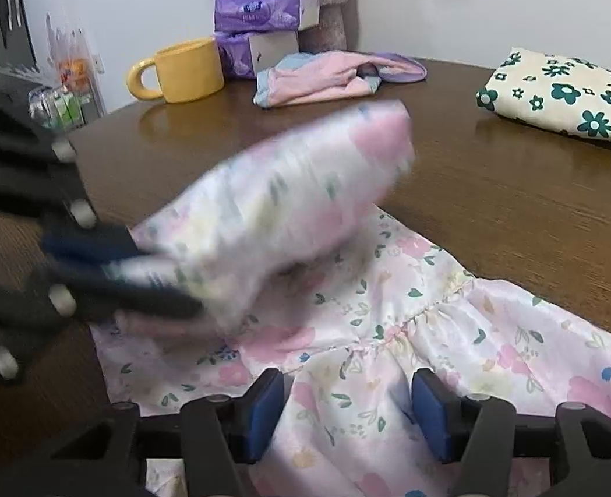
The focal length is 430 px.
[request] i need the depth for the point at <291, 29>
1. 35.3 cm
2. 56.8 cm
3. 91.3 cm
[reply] 2
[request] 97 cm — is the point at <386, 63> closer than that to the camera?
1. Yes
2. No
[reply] 1
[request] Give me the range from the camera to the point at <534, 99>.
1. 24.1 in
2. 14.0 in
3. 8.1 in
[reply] 2
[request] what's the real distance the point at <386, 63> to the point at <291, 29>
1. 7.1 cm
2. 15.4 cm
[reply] 2
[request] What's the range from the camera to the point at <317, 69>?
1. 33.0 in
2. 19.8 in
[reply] 2
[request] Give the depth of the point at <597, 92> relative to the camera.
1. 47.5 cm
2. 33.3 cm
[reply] 2
